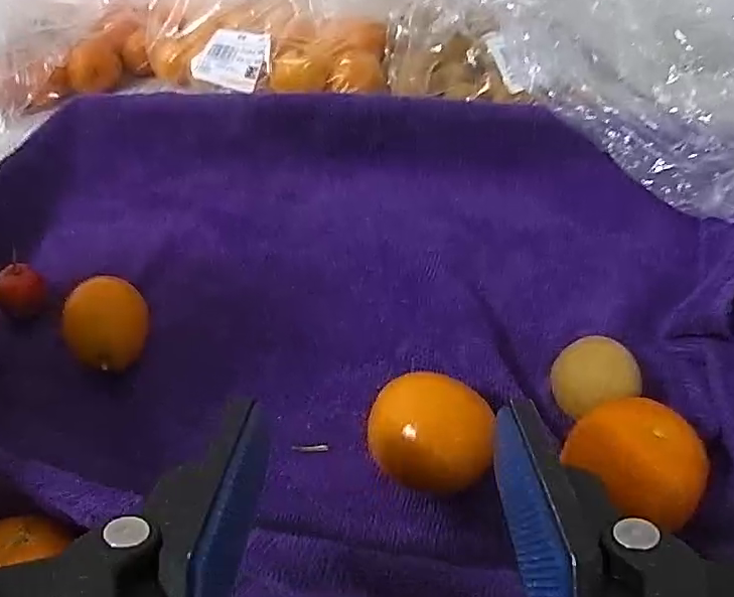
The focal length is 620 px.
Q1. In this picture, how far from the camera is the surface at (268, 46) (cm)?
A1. roughly 34.1 cm

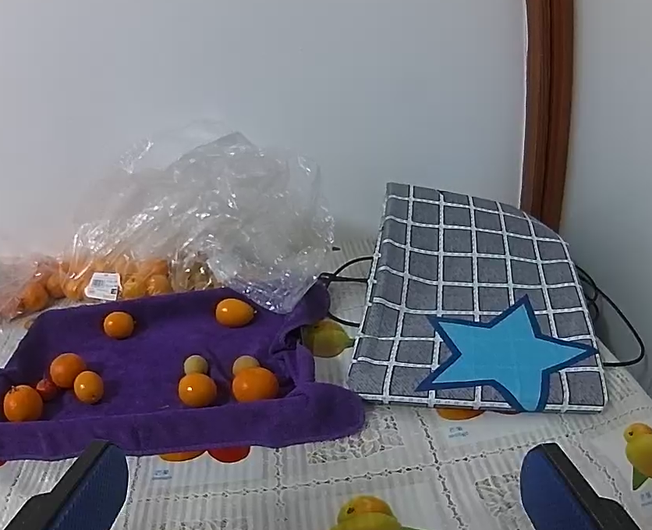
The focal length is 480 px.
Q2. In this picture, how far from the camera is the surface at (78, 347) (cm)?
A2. roughly 51.0 cm

